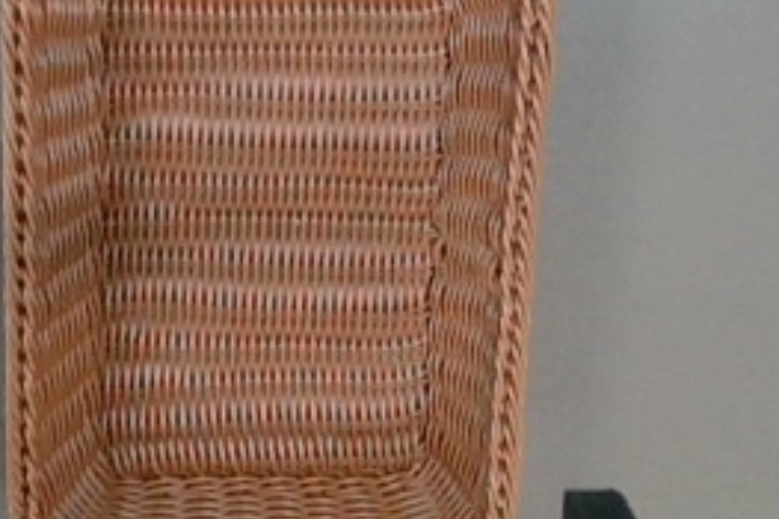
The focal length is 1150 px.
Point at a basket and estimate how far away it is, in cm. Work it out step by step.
Pixel: (279, 93)
Endpoints: (8, 237), (532, 252)
Span in the image = sqrt((532 - 8)**2 + (252 - 237)**2) = 524 px
Actual span ~ 24.4 cm
Distance = focal length * actual span / span in the image = 1150 * 24.4 / 524 = 53.5 cm
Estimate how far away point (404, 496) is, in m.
0.606
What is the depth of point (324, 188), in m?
0.583
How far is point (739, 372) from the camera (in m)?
0.604
